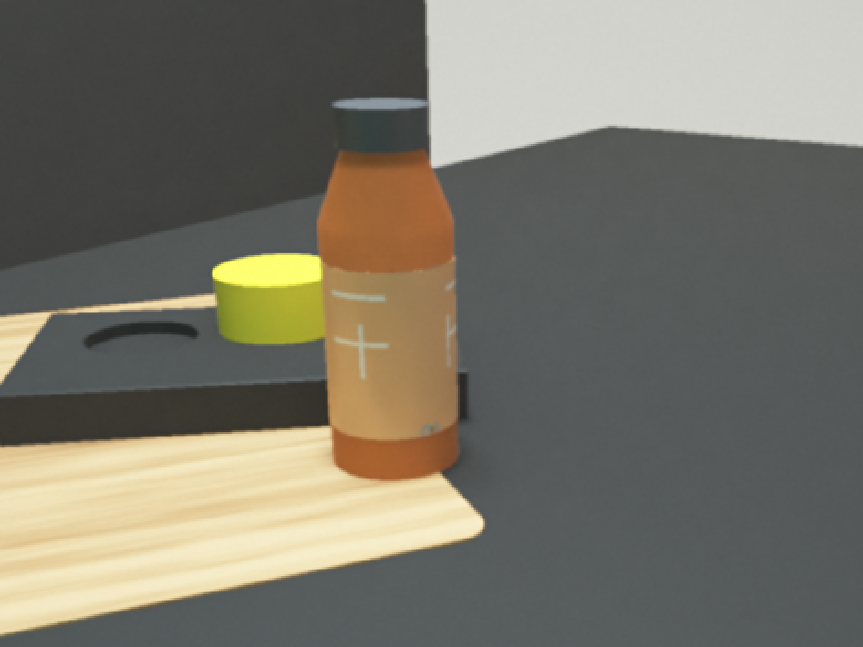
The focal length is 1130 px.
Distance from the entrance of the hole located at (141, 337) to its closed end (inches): 0.2
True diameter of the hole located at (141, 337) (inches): 1.8
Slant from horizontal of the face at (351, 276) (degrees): 89
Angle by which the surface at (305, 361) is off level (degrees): 0
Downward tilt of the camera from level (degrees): 17
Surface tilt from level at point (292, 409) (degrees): 90
